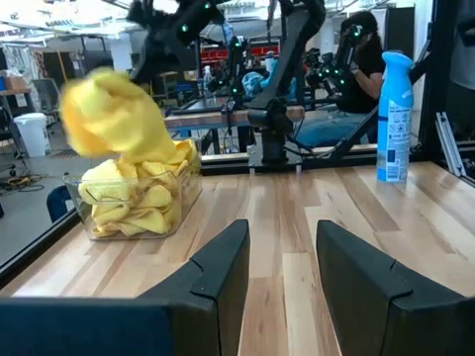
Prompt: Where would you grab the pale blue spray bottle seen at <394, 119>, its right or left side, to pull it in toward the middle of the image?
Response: left

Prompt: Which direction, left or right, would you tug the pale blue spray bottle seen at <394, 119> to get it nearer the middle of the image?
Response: left

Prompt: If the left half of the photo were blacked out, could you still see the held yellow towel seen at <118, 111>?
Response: no

